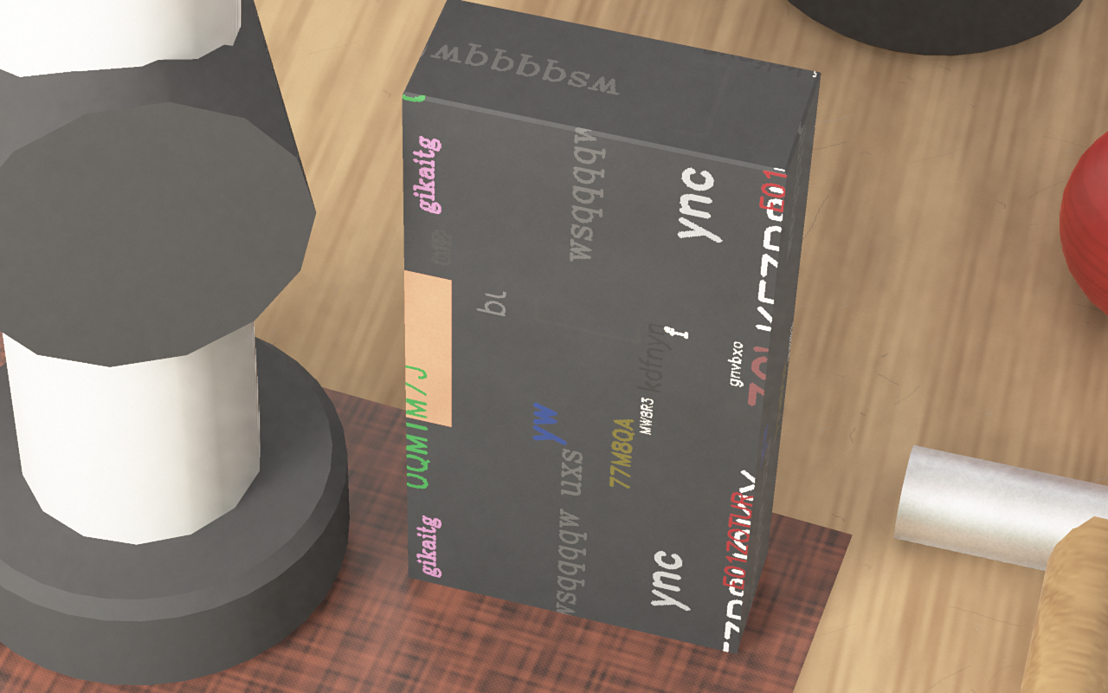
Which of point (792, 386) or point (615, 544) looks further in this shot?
point (792, 386)

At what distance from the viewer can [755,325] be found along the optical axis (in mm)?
785

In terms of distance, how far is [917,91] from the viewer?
1.037m

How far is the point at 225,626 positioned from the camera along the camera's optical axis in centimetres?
85.1

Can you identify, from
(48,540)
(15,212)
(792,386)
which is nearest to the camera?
(15,212)

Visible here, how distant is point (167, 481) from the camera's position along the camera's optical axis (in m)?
0.838

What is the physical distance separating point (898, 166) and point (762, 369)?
23.3 cm

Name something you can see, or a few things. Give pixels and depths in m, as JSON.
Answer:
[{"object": "box", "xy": [598, 316], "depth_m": 0.798}]

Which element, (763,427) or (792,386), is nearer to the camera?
(763,427)

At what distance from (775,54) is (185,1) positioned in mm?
354

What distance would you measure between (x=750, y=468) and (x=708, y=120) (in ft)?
0.347

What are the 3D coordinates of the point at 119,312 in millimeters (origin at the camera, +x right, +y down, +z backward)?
(-103, -8, -771)

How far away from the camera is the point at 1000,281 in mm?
978

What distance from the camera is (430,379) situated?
0.831 m

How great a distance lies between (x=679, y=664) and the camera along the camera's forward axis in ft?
2.866

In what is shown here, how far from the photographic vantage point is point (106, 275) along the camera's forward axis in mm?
761

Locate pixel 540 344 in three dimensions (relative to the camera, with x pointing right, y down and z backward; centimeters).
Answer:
(-0.3, -0.1, -81.0)

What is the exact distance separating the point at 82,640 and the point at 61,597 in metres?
0.014
